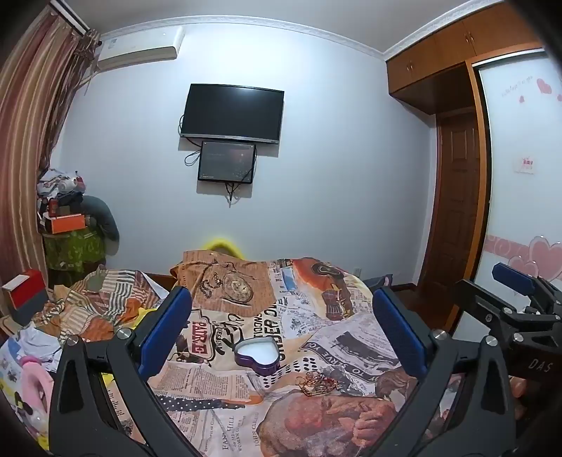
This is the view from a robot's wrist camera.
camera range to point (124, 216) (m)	1.39
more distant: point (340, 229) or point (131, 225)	point (340, 229)
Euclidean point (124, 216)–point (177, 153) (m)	0.67
